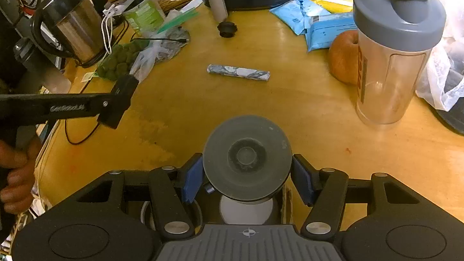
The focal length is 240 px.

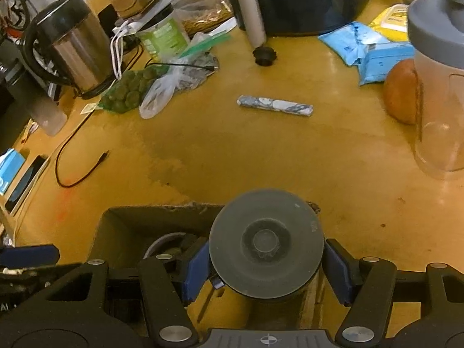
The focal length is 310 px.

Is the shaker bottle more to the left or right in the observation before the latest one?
right
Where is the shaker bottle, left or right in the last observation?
left
